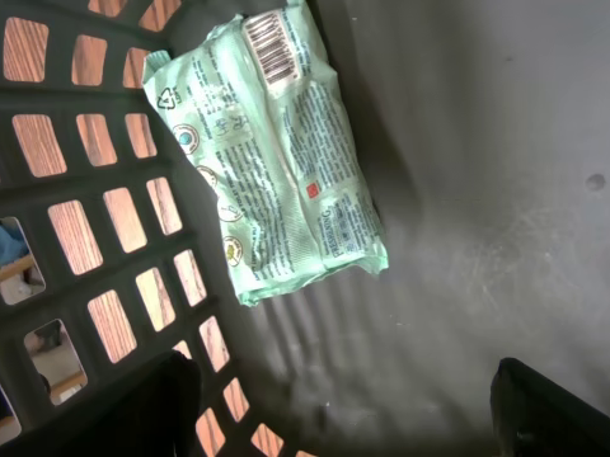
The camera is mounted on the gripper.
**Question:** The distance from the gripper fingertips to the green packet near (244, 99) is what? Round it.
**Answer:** Measured at the fingertips, my distance to the green packet near (244, 99) is 5 in.

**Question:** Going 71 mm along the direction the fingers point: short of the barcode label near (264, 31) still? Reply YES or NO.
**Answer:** YES

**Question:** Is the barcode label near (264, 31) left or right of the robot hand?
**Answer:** Aligning the TCP with the barcode label near (264, 31) requires a shift to the left.

